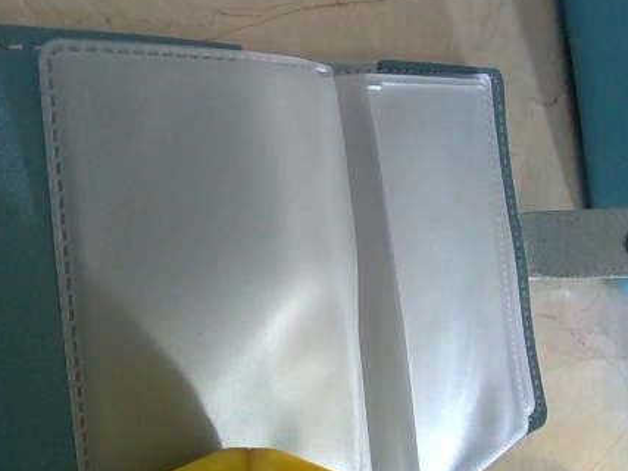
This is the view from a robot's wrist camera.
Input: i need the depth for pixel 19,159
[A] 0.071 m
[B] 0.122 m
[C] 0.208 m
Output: A
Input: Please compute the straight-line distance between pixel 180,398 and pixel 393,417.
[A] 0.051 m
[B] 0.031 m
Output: A
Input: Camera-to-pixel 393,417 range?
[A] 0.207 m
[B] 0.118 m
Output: B
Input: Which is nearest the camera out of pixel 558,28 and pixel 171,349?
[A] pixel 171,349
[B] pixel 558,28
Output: A
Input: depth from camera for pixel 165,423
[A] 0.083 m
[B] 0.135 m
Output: A
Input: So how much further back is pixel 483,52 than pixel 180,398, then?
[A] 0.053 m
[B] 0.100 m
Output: B
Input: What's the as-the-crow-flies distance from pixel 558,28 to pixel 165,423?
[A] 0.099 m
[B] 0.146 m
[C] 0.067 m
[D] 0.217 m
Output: D
